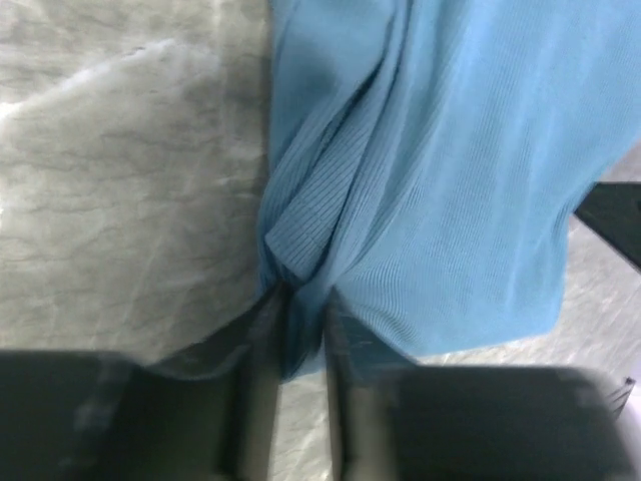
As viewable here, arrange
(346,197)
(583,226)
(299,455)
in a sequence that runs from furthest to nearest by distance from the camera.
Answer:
(583,226), (299,455), (346,197)

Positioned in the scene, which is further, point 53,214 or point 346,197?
point 346,197

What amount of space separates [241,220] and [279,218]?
0.52 inches

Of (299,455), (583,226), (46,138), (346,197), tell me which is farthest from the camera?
(583,226)

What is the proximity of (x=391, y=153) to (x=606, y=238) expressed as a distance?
5.74 inches

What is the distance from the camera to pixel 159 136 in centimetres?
11.0

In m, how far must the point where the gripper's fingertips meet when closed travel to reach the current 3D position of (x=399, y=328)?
0.064

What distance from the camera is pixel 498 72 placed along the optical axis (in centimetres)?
16.3

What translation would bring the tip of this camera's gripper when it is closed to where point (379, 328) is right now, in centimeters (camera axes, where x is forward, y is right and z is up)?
(3.2, 3.4, -2.2)

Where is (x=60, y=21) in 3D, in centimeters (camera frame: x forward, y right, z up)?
(9.0, -6.0, 5.1)

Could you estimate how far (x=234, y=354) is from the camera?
0.259 ft

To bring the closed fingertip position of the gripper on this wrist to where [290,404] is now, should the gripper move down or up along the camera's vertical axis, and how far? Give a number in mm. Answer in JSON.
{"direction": "down", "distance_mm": 57}

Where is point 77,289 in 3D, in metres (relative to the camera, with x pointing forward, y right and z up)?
(0.112, -0.070, -0.013)

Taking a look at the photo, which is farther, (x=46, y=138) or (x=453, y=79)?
(x=453, y=79)

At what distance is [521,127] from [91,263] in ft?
0.604

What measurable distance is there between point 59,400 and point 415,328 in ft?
0.595

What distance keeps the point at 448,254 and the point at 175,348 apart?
5.01 inches

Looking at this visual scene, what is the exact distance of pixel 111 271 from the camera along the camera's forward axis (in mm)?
116

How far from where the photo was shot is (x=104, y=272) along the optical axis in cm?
11.5

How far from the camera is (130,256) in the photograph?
117 mm

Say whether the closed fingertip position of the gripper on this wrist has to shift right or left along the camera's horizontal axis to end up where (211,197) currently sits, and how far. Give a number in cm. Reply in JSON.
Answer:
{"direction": "left", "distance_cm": 2.8}

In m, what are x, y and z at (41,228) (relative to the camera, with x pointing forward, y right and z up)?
(0.102, -0.073, 0.004)

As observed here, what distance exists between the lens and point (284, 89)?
0.395ft

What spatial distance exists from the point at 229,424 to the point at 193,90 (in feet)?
0.297

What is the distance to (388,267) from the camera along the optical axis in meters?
0.171

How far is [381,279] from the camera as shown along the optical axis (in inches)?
6.73

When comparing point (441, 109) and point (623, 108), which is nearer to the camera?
point (441, 109)
